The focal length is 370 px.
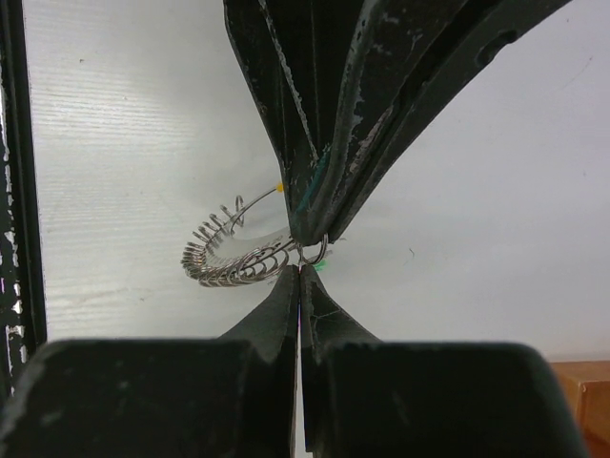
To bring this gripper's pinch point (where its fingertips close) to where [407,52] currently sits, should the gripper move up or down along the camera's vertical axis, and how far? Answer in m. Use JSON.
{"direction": "up", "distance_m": 0.050}

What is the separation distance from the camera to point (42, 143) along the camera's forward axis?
258mm

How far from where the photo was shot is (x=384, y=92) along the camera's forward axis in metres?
0.077

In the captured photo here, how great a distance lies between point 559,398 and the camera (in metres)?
0.032

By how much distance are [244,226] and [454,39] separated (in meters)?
0.247

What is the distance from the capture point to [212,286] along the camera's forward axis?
29.9 cm

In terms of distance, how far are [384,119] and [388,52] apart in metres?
0.020

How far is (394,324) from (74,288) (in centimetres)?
27.1

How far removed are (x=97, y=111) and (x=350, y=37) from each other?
0.251 metres

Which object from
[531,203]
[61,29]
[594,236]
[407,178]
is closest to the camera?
[61,29]

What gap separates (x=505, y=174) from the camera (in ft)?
1.273

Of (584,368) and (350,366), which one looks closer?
(350,366)

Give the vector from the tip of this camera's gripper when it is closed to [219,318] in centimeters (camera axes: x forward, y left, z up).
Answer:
(15.3, 6.7, -5.5)

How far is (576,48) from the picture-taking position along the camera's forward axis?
411 millimetres

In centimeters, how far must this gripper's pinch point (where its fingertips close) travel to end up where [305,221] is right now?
3.5

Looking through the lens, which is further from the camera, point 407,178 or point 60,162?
point 407,178

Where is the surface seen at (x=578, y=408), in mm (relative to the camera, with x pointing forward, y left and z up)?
(373, -276, -180)

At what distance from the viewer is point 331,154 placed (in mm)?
96

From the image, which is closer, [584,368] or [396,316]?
[396,316]

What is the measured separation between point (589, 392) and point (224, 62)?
53.0cm

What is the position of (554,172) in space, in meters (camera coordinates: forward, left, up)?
(0.410, -0.278, 0.065)

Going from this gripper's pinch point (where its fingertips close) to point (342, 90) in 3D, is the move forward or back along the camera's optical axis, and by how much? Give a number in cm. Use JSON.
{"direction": "back", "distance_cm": 7.2}

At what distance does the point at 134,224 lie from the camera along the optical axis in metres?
0.279

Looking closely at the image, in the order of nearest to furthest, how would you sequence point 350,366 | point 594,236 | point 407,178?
point 350,366 → point 407,178 → point 594,236

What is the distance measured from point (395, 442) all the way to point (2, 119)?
31.8 cm

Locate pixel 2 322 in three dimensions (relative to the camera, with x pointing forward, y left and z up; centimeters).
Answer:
(25.4, 20.8, -6.3)

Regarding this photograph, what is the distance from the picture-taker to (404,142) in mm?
99
